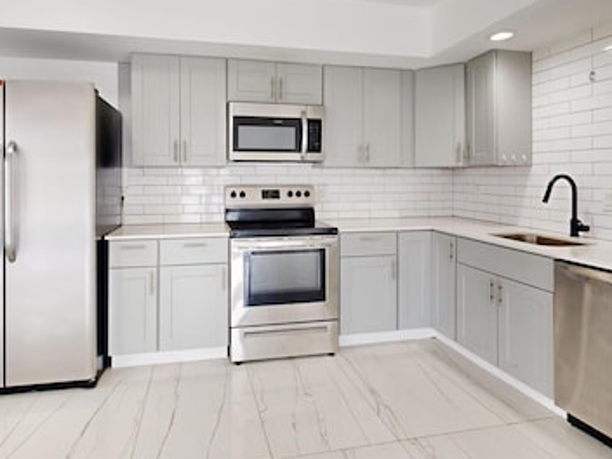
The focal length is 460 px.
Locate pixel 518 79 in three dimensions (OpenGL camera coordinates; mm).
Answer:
(1517, 1083, -3359)

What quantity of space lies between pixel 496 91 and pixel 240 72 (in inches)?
72.6

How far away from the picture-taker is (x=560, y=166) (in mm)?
3161

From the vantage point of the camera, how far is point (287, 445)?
214cm

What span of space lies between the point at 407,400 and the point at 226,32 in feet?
8.26

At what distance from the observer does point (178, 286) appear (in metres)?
3.03

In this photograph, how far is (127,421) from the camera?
2.32 metres

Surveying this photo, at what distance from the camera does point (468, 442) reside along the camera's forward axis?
2.20 metres

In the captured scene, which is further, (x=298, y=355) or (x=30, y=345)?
(x=298, y=355)

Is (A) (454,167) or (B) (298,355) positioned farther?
(A) (454,167)

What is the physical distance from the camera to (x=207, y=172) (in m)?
3.65

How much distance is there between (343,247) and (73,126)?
1.94 meters

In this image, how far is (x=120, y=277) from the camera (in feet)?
9.59

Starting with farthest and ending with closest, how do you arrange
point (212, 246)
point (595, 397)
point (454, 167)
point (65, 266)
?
point (454, 167) → point (212, 246) → point (65, 266) → point (595, 397)

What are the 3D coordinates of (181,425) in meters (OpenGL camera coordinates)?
(-0.63, -0.99, -2.30)

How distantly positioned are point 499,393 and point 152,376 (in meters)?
2.10

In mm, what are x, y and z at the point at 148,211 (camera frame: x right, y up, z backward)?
(-1255, 147, -3558)

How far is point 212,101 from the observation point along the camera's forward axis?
130 inches

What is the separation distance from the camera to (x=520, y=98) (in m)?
3.37

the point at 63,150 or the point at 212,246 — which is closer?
the point at 63,150

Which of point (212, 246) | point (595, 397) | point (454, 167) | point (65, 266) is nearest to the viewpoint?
point (595, 397)

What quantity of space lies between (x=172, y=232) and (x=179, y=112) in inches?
34.7

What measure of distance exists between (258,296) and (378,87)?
195 cm
